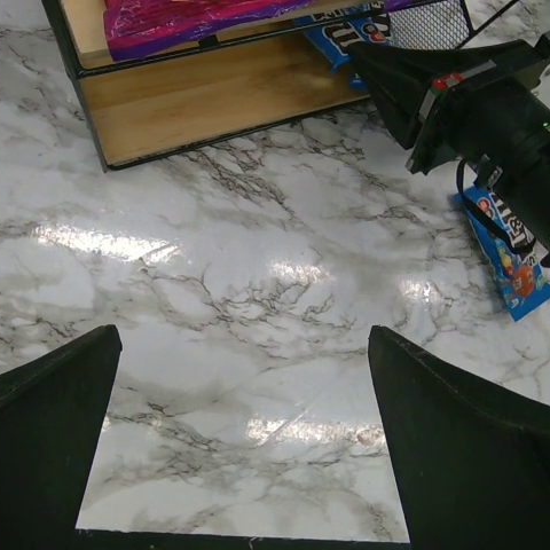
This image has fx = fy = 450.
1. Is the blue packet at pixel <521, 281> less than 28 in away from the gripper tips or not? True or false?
True.
